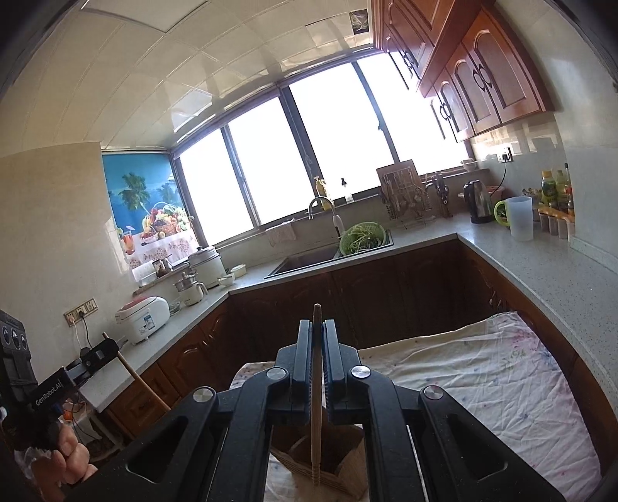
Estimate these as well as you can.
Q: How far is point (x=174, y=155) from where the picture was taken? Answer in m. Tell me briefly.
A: Depth: 2.03 m.
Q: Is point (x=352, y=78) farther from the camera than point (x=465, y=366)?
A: Yes.
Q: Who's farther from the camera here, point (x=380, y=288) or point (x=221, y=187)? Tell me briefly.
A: Probably point (x=221, y=187).
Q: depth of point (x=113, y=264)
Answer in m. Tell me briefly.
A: It's roughly 1.20 m from the lens.
